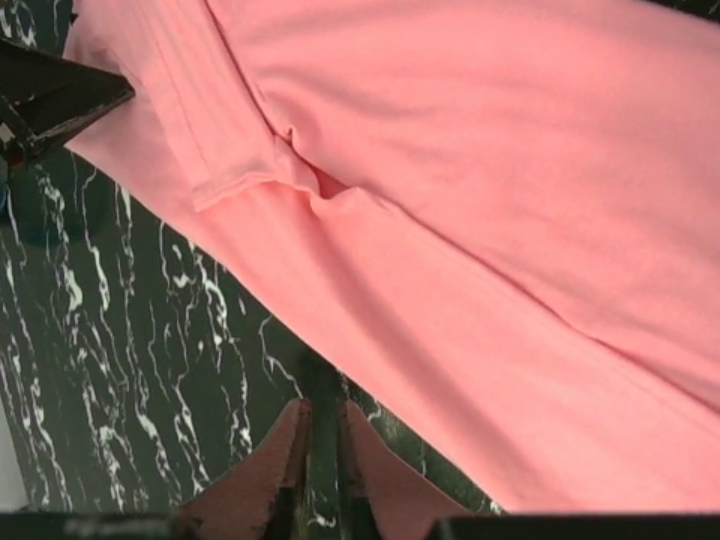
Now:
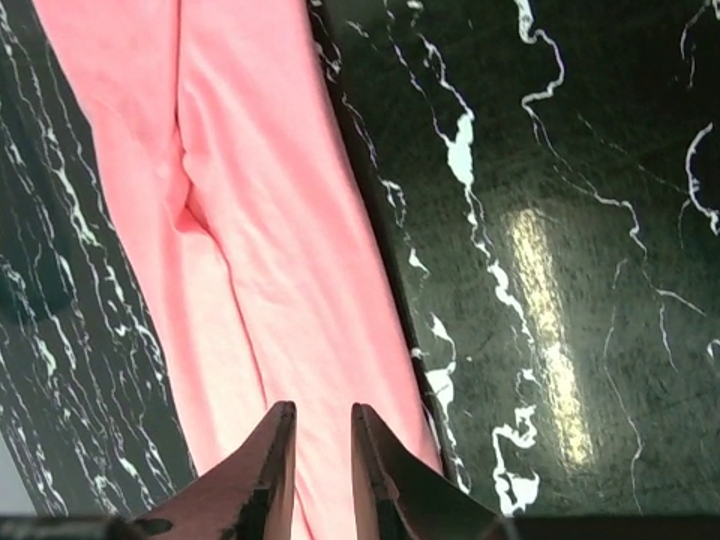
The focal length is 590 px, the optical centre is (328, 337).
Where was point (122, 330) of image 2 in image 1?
[182, 281]
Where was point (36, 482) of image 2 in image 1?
[22, 417]
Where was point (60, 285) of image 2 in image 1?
[112, 215]
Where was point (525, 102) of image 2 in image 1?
out of view
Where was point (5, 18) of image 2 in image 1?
out of view
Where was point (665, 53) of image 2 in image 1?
out of view
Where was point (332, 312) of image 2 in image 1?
[479, 319]
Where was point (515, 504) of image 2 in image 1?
out of view
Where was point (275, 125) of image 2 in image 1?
[471, 94]
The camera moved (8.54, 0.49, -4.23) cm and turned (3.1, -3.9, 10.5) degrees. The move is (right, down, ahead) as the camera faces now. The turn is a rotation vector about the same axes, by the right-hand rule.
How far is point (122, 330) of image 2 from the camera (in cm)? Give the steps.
Same point in image 1: (182, 281)
Lens distortion: small
With the camera's turn undone = (182, 281) rotated by (-3.1, 3.9, -10.5) degrees = (219, 337)
Shift in x = 219 - 122 = 97 px
Pixels from centre = 219 - 328 = -109 px
Depth = (focal length * move right - pixels from centre * move ahead) / shift = (590 * 8.54 - (-109) * (-4.23)) / 97 = (5038.6 - 461.07) / 97 = 4577.53 / 97 = 47.2 cm
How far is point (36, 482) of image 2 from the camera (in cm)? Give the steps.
Same point in image 1: (22, 417)
Lens distortion: small
With the camera's turn undone = (22, 417) rotated by (-3.1, 3.9, -10.5) degrees = (90, 497)
Shift in x = 90 - 36 = 54 px
Pixels from centre = 90 - 328 = -238 px
Depth = (focal length * move right - pixels from centre * move ahead) / shift = (590 * 8.54 - (-238) * (-4.23)) / 54 = (5038.6 - 1006.74) / 54 = 4031.86 / 54 = 74.7 cm
